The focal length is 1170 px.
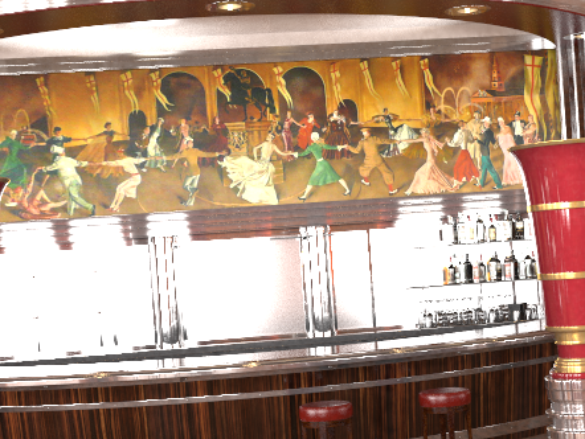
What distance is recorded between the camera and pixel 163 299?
35.8 ft

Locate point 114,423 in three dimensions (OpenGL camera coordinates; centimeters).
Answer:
(-121, -140, -807)

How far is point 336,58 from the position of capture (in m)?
11.0

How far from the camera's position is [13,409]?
326 inches

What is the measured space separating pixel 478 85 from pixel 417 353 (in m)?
4.00

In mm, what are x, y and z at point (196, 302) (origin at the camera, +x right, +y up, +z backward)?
(-898, -782, -11124)

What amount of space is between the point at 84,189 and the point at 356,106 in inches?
103

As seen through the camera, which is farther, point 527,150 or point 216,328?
point 216,328

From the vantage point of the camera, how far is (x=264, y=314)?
11.2 metres

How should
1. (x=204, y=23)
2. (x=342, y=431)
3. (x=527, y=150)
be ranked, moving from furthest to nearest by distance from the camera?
(x=204, y=23) > (x=342, y=431) > (x=527, y=150)

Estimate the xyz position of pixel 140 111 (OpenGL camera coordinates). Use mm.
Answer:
(-1380, 983, -10956)

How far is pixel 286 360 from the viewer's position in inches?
309

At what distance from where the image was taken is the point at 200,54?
1094 centimetres

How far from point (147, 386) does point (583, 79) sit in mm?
5415

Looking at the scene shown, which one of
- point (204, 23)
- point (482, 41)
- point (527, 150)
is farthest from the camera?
point (482, 41)

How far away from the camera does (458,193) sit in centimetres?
1107

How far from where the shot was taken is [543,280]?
12.5 ft

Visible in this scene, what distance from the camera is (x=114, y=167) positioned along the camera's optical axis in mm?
10926

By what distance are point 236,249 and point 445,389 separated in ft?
12.4

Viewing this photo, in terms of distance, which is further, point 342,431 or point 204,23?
point 204,23

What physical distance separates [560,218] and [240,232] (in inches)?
297

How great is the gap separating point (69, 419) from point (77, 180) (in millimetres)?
3277

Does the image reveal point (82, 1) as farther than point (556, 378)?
Yes
